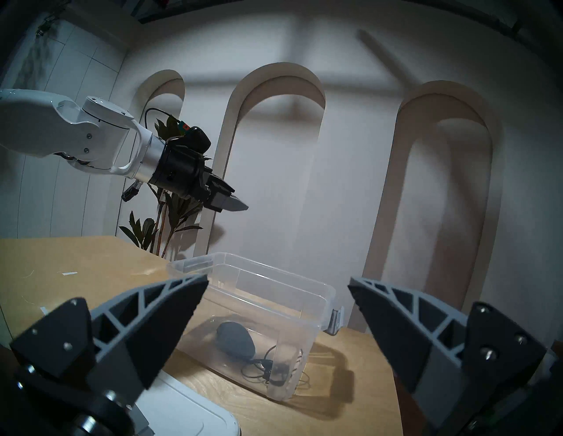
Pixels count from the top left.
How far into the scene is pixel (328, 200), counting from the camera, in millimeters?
1442 mm.
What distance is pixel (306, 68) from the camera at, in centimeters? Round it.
153 cm.
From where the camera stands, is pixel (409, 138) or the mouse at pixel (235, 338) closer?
The mouse at pixel (235, 338).
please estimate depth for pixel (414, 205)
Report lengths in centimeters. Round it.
146 cm.
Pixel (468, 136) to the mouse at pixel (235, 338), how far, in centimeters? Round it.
197 cm.
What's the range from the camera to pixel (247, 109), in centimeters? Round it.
186 cm.
